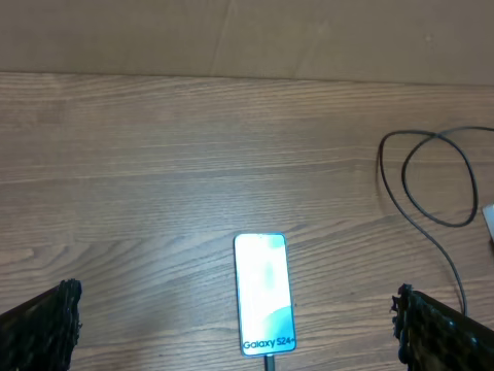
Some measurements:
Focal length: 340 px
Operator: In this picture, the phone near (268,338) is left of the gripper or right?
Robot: The phone? right.
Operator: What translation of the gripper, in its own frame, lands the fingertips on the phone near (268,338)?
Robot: It's 36 millimetres right, 303 millimetres down and 237 millimetres forward in the gripper's frame.
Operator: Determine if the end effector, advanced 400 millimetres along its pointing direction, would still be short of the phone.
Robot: No.
